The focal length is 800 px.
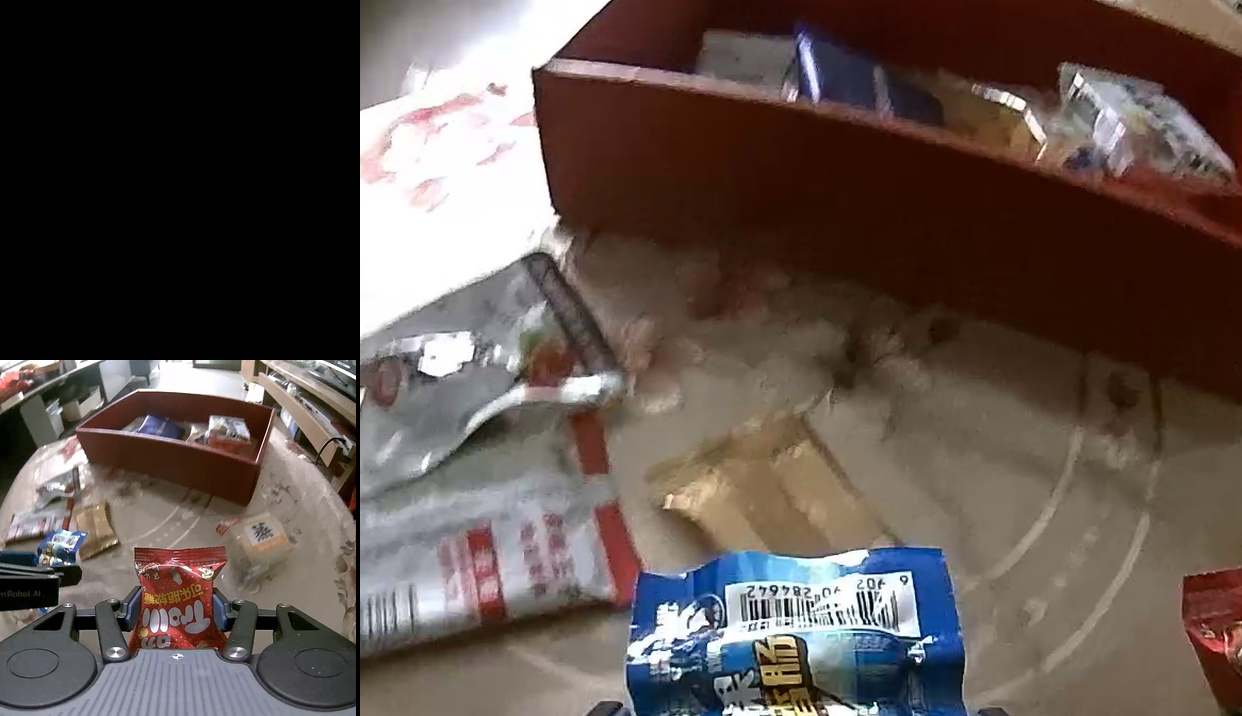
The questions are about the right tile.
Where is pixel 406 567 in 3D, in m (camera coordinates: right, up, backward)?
(-0.107, -0.052, -0.189)

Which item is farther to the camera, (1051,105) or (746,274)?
(1051,105)

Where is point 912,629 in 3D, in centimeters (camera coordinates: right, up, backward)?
(2.1, -5.1, -14.2)

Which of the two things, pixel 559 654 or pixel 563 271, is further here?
pixel 563 271

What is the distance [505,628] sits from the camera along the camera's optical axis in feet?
0.629

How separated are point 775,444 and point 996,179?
0.106 m

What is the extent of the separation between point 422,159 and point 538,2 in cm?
93.1

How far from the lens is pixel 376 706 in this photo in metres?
0.172

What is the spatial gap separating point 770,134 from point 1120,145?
0.462 feet

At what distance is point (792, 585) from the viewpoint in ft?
0.488

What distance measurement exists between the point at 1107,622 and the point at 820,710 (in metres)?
0.121

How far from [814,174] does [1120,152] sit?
0.126 metres

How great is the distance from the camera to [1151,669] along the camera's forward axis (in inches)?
8.07

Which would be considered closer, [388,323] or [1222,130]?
[388,323]

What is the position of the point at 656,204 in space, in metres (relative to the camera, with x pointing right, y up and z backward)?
(-0.051, 0.056, -0.278)

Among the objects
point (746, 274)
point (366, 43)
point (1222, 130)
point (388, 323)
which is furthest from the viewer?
point (366, 43)

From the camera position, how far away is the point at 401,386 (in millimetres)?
218

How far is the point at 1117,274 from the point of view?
0.251 meters

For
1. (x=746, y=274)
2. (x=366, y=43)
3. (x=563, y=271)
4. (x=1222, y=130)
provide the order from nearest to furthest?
(x=563, y=271), (x=746, y=274), (x=1222, y=130), (x=366, y=43)

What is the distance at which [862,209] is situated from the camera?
10.24 inches

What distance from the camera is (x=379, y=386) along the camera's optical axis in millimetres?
218

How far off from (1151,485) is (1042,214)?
0.318 ft

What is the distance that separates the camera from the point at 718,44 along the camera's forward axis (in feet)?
1.197
